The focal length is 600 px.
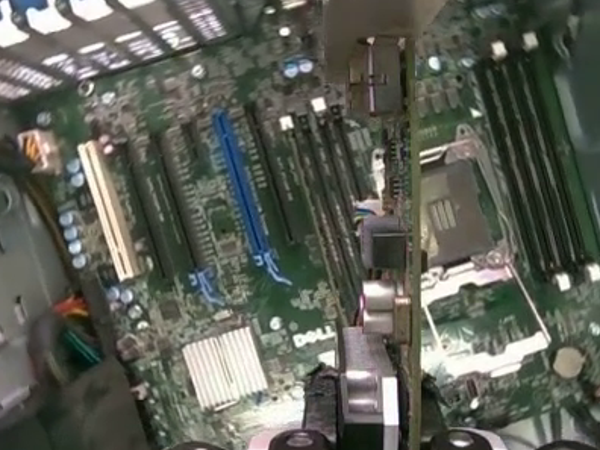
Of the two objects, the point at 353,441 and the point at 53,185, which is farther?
the point at 53,185

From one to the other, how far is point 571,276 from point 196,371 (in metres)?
0.240

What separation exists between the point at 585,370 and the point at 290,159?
232 millimetres

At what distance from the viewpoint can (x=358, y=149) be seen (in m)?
0.371

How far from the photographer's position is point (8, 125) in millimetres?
369

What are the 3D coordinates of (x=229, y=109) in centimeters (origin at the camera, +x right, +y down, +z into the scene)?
(-4.3, -7.2, 37.4)

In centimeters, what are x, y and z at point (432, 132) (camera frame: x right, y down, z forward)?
(8.3, -5.8, 36.8)

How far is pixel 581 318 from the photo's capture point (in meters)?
0.371

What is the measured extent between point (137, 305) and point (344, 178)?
0.153 m

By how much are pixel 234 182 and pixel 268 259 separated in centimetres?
5.2

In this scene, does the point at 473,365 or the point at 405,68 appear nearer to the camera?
the point at 405,68

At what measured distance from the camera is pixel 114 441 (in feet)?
1.067

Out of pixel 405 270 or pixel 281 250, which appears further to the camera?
pixel 281 250

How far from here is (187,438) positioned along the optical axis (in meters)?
0.386

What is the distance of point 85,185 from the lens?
378mm

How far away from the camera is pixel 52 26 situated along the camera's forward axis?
0.277 meters

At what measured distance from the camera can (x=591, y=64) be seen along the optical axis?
1.026 ft
